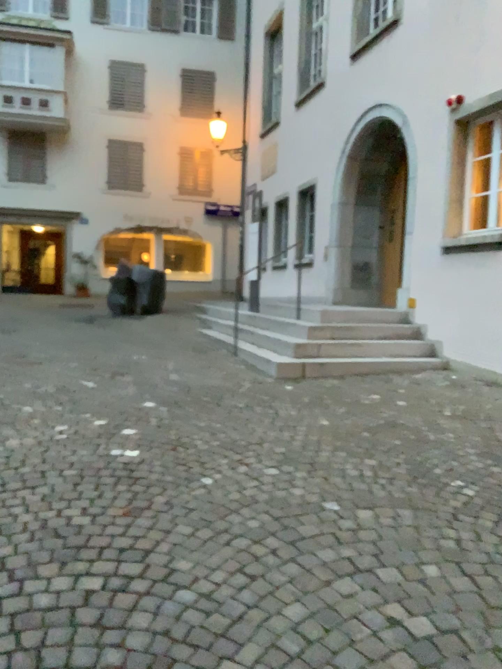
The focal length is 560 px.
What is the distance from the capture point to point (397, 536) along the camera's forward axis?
2.65 metres

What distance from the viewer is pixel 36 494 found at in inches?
118

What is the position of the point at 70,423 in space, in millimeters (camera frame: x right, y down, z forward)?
(-1324, 710, 4152)

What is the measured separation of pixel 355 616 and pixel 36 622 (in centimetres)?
115

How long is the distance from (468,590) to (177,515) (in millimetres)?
1361

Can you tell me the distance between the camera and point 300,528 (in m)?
2.71

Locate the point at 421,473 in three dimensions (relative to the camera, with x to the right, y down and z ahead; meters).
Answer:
(1.03, 0.88, 3.40)

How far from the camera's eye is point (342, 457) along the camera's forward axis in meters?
3.63

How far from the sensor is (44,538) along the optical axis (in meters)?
2.56

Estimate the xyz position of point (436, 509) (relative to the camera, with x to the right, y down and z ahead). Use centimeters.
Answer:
(97, 95, 293)

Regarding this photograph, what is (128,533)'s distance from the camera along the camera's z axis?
262 cm

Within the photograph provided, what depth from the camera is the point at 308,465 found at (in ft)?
11.5

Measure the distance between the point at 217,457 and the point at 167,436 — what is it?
0.51 metres

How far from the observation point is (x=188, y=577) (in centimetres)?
230

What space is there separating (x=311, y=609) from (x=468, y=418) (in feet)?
9.21

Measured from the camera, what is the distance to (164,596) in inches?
85.7
